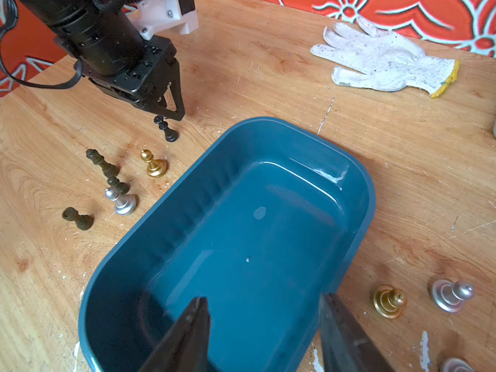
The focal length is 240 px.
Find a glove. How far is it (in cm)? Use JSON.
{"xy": [393, 65], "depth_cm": 37.2}
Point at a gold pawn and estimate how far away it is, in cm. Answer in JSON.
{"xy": [156, 169], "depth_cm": 32.5}
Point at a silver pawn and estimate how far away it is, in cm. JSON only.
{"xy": [125, 201], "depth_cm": 30.1}
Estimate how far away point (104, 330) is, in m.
0.19
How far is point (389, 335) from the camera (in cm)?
21.1
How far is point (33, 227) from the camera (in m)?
0.31
